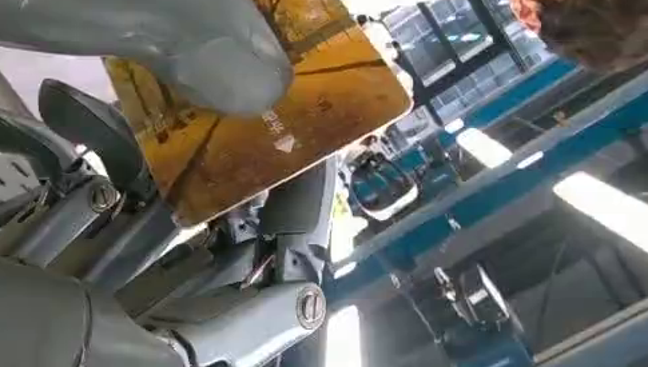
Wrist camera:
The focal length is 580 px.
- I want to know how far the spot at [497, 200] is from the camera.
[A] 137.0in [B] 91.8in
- A
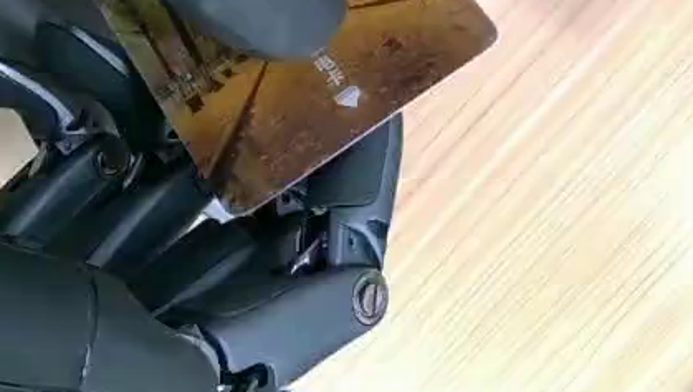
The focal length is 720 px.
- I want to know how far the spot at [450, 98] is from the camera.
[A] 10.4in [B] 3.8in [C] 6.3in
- A
